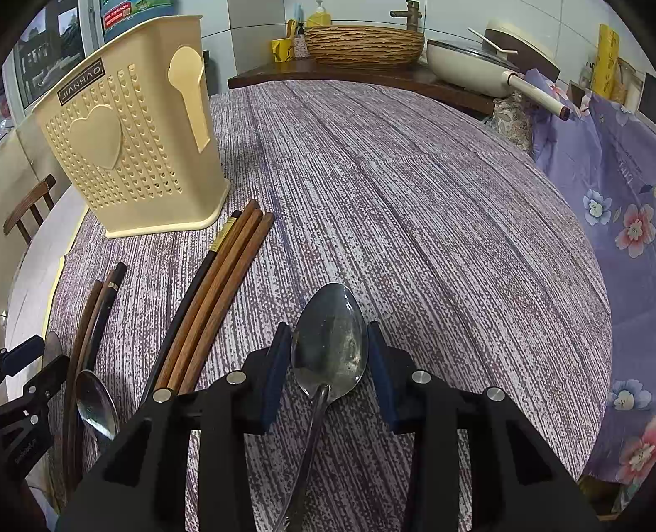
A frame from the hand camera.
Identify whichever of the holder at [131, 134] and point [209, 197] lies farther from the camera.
point [209, 197]

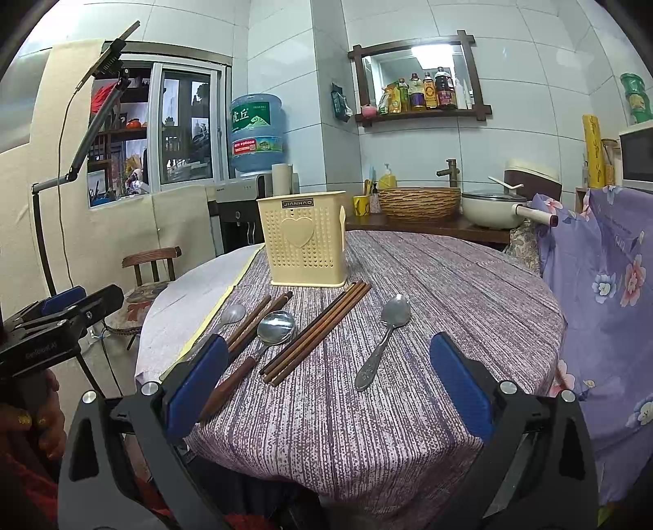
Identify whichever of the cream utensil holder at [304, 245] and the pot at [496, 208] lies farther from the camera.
the pot

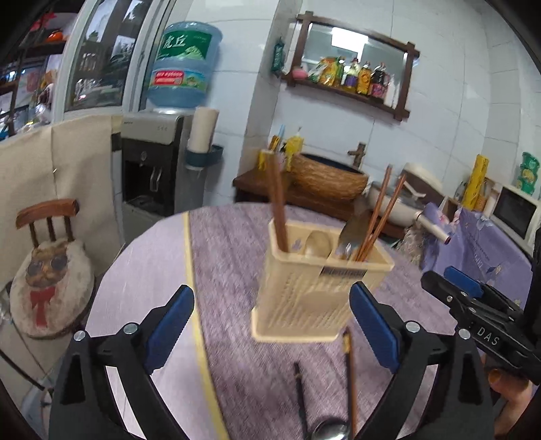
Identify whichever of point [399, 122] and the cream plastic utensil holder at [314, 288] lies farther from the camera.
point [399, 122]

